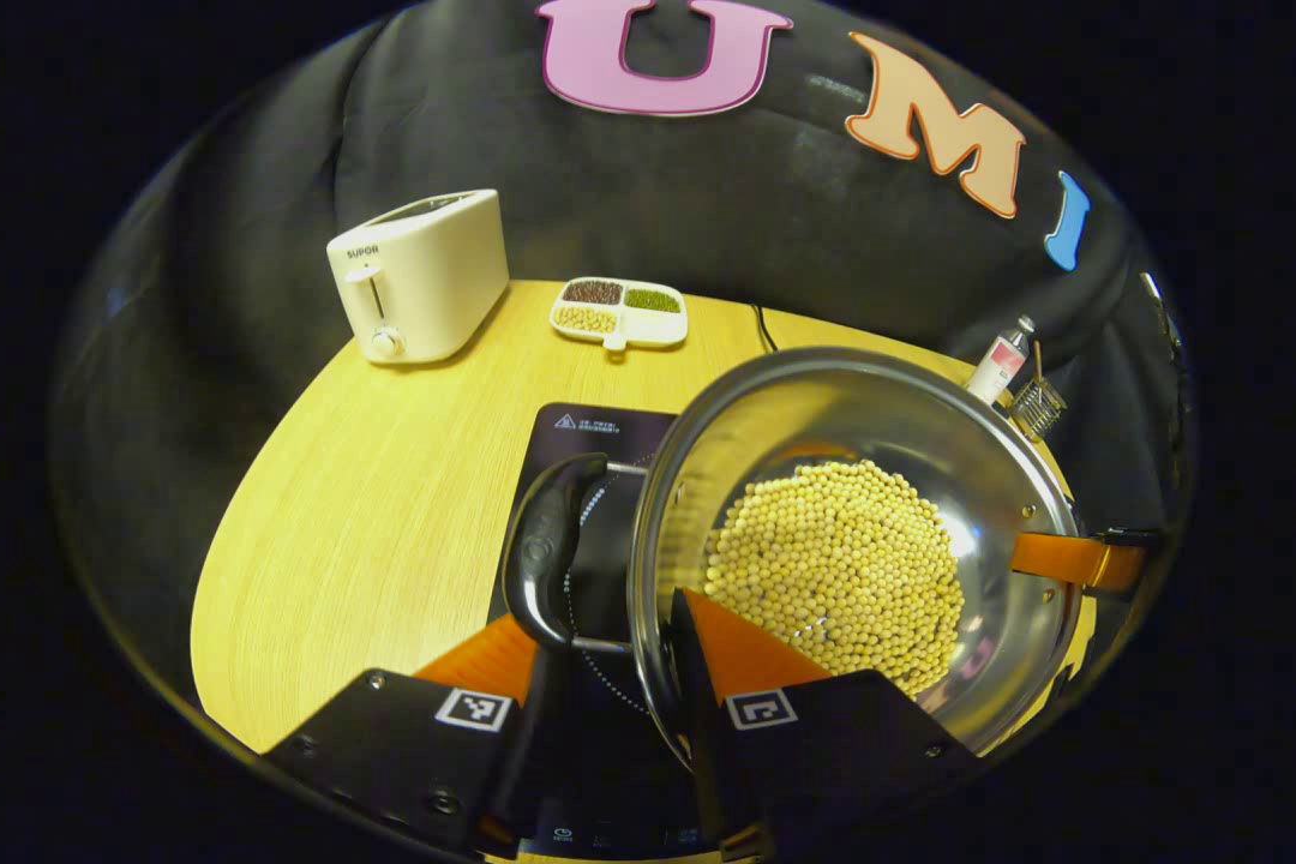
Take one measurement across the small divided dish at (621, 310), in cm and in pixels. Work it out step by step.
True size ≈ 14.4 cm
Opposite edges: (550, 308), (688, 322)
Size in pixels = √((688 - 550)² + (322 - 308)²) = 139 px
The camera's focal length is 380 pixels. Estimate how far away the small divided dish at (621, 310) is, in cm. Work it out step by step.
Distance from the camera = focal length · true size / size in pixels = 380 · 14.4 / 139 = 39.4 cm
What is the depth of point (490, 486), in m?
0.24
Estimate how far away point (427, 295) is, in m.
0.25
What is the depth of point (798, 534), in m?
0.18
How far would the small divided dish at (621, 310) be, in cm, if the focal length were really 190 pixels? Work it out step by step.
Distance from the camera = focal length · true size / size in pixels = 190 · 14.4 / 139 = 19.7 cm
